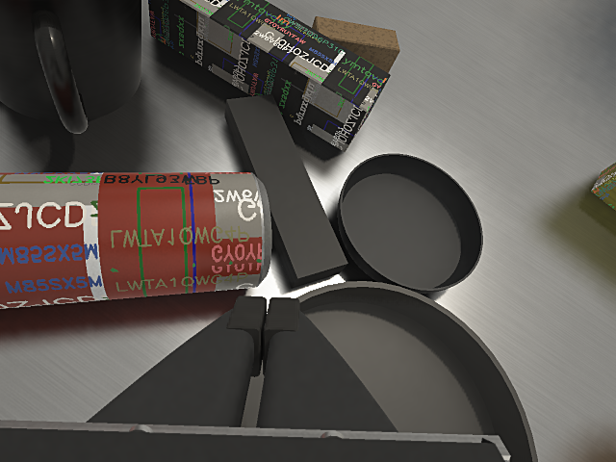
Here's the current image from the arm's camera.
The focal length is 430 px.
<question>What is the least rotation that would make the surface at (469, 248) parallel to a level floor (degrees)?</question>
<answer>73 deg</answer>
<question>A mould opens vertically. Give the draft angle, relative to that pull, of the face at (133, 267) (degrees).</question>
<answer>37 deg</answer>
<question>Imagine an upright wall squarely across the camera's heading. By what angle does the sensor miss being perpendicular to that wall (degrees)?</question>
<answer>31 deg</answer>
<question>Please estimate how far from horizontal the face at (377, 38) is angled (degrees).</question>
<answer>0 deg</answer>
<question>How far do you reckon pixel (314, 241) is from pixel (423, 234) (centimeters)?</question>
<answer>7.4 centimetres</answer>
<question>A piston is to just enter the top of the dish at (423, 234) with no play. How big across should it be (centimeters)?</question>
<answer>8.4 centimetres</answer>
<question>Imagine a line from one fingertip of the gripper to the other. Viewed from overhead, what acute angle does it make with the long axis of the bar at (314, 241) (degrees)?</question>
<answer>66 deg</answer>
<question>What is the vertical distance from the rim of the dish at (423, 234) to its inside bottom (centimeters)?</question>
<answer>1.5 centimetres</answer>
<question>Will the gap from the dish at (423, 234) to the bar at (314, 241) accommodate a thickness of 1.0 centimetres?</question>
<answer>no</answer>
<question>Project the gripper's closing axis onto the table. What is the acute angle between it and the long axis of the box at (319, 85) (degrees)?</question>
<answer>26 deg</answer>
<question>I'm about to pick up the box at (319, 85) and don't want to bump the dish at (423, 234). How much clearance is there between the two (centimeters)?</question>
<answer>1.7 centimetres</answer>
